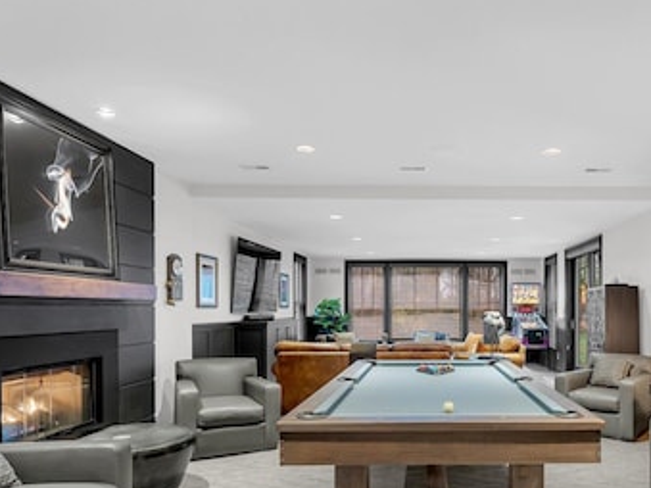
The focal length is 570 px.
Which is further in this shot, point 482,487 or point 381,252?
point 381,252

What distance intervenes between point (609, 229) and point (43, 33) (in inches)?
279

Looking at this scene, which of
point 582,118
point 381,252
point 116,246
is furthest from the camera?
point 381,252

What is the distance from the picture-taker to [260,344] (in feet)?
24.2

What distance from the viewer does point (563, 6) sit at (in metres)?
2.39

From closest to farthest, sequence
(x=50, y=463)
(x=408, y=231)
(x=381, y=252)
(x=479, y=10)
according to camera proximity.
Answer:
(x=479, y=10) → (x=50, y=463) → (x=408, y=231) → (x=381, y=252)

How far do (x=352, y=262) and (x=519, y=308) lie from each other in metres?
3.92

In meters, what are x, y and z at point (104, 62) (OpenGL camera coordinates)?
(-1.11, 0.93, -3.39)

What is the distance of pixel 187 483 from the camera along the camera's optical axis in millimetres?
4259

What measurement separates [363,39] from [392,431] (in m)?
1.85

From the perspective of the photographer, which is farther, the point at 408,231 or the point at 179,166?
the point at 408,231

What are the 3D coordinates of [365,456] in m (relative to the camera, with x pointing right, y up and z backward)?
(0.17, -0.86, -2.24)

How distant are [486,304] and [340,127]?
932 cm

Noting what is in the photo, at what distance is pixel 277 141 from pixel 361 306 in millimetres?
8732

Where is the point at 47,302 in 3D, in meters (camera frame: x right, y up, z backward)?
(-1.73, -0.40, -4.04)

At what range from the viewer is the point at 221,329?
7006mm

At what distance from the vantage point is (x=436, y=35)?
2753 millimetres

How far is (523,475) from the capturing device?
7.94 ft

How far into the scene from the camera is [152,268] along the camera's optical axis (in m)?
5.41

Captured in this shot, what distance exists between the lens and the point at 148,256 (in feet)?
17.6

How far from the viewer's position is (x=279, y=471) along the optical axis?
174 inches

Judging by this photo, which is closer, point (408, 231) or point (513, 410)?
point (513, 410)

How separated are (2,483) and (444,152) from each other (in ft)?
11.8
